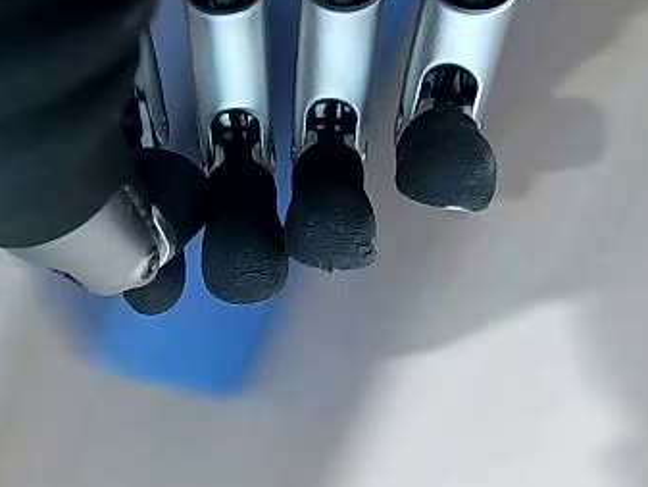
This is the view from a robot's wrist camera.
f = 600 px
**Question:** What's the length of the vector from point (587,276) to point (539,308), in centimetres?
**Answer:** 1.5 centimetres.

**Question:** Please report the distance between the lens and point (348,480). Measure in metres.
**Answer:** 0.201 metres.

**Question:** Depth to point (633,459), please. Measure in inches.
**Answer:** 6.2 inches.

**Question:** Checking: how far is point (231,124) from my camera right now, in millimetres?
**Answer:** 125 millimetres.

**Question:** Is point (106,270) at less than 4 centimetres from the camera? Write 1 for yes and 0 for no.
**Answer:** 0

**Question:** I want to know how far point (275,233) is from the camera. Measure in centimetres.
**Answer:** 11.5 centimetres.

